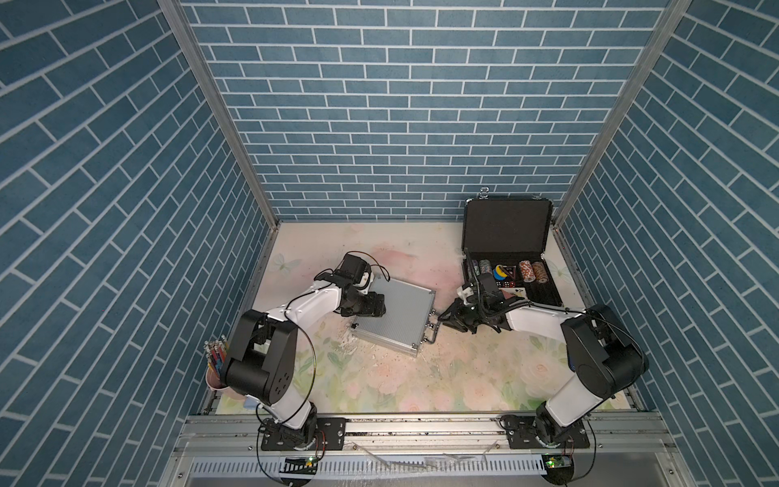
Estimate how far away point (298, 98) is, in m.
0.884
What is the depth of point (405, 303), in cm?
92.5
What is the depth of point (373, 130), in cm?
97.0
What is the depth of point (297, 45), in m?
0.782
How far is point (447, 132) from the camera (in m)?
0.970
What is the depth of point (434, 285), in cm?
104.0
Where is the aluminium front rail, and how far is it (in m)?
(199, 437), 0.761 m
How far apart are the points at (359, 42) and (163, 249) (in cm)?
70.3
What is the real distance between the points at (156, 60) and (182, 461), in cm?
94.7
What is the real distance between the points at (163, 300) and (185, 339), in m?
0.132
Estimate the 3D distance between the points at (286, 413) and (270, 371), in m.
0.174
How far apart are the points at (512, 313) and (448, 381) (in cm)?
31.4
